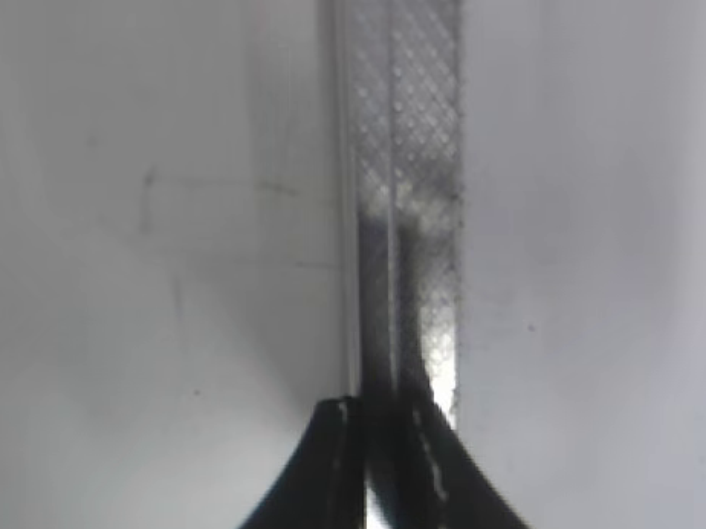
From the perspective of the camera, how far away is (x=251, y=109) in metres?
0.113

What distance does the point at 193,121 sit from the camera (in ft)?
0.369

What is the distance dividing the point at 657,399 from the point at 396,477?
5.4cm

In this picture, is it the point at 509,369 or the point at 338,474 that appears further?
the point at 509,369

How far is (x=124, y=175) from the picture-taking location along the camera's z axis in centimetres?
11.3

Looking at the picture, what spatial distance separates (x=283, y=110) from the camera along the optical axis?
0.371 feet

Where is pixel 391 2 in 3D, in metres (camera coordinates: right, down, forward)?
(0.006, -0.038, 0.108)

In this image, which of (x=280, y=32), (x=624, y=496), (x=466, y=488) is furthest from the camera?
(x=624, y=496)

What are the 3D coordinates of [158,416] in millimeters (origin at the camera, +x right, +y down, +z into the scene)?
(-32, 25, 124)

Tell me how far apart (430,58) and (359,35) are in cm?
1.1

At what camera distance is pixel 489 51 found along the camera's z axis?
11.1 cm

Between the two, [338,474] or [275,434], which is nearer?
[338,474]

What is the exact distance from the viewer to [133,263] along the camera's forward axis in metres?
0.117

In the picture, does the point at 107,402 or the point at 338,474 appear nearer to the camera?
the point at 338,474

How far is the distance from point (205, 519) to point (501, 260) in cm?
6.8

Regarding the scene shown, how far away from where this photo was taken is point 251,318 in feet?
0.399

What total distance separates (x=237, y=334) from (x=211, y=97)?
0.038 meters

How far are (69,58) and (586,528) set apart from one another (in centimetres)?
11.6

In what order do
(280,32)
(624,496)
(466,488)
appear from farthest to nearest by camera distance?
(624,496) > (280,32) > (466,488)

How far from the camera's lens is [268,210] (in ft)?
0.384

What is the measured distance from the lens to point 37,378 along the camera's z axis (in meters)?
0.120

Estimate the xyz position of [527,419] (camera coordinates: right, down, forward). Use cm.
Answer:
(3.0, 2.6, 12.8)
